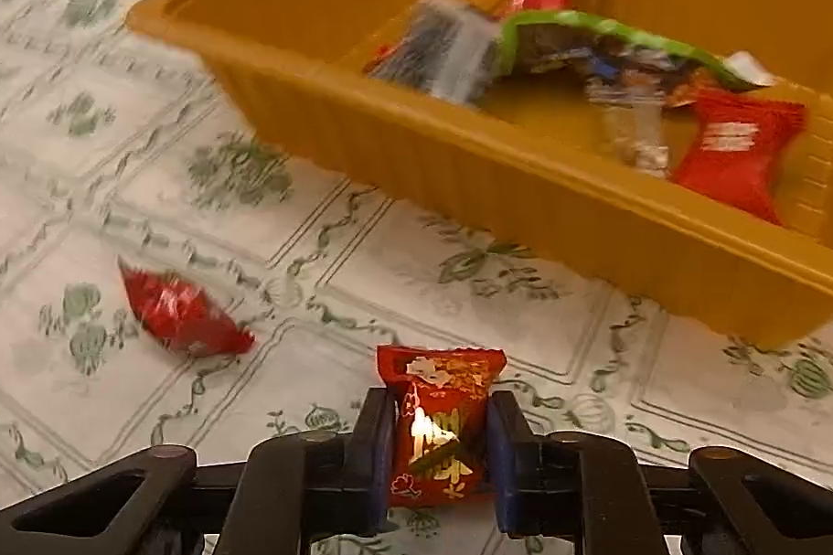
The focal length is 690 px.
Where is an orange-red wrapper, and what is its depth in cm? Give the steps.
Location: (443, 388)
Opposite edges: (435, 504), (441, 350)
Size in pixels = sqrt((441 - 435)^2 + (504 - 350)^2) = 154 px
True size: about 3.3 cm
Distance = focal length * true size / size in pixels = 690 * 3.3 / 154 = 14.8 cm
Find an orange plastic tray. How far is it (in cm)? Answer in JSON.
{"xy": [285, 16], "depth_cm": 26.8}
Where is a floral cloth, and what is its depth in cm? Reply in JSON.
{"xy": [41, 144], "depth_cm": 26.5}
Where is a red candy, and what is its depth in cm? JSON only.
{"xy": [174, 310], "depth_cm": 17.8}
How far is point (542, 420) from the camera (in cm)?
17.5
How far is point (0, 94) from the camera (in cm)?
30.1
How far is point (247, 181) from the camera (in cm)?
24.5
